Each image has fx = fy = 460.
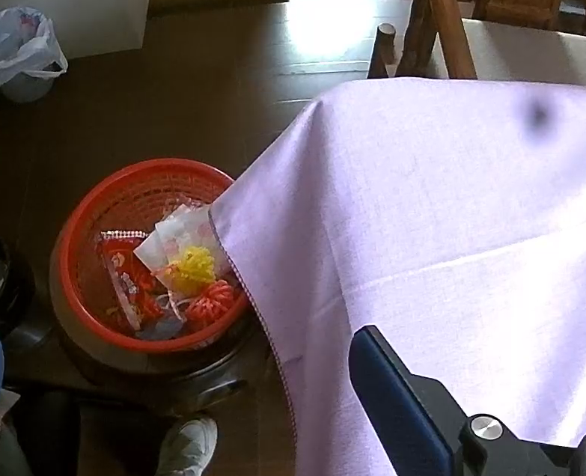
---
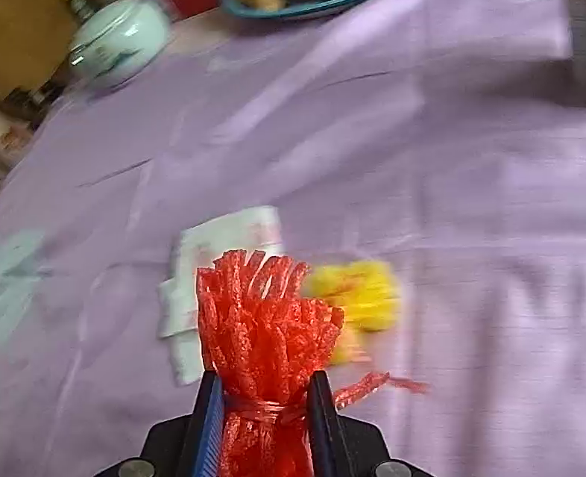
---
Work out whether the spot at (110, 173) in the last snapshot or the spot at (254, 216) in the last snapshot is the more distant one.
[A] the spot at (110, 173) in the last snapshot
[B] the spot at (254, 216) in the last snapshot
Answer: [A] the spot at (110, 173) in the last snapshot
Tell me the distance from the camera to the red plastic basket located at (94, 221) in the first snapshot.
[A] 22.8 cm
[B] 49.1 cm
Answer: [B] 49.1 cm
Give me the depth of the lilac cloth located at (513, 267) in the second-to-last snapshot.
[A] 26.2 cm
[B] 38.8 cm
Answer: [A] 26.2 cm
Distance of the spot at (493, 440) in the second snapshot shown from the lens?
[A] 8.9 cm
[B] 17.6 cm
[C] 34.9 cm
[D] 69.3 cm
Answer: [B] 17.6 cm
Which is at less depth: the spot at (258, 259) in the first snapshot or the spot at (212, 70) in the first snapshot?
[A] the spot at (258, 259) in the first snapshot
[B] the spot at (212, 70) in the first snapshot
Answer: [A] the spot at (258, 259) in the first snapshot
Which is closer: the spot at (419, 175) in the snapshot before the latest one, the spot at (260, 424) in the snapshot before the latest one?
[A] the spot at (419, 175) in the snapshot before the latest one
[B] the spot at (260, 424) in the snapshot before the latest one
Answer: [A] the spot at (419, 175) in the snapshot before the latest one
